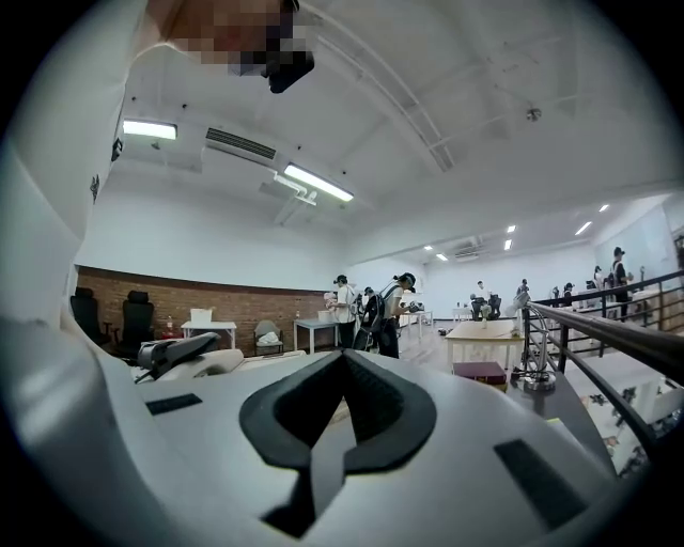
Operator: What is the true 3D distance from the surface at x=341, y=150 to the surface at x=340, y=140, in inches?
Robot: 7.1in
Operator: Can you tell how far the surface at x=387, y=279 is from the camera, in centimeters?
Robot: 543.9cm
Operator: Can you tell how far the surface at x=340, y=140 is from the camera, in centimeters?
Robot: 203.7cm
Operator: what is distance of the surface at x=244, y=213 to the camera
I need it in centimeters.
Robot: 284.7cm
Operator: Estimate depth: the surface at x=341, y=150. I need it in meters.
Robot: 2.211m
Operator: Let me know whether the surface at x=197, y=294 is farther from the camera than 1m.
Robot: yep
